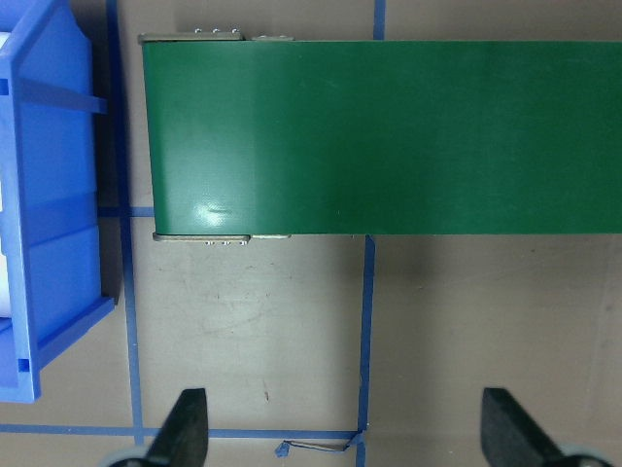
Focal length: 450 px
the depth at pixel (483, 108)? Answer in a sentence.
It's about 13.9 in away.

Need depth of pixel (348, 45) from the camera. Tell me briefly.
13.6 in from the camera.

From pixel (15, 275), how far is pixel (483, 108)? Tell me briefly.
14.4 in

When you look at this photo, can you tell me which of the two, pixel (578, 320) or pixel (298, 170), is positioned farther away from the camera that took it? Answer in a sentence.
Pixel (578, 320) is further away.

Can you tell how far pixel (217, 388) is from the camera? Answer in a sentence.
The camera is 18.7 in from pixel (217, 388).

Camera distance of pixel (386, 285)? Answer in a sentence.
It's about 17.9 in away.

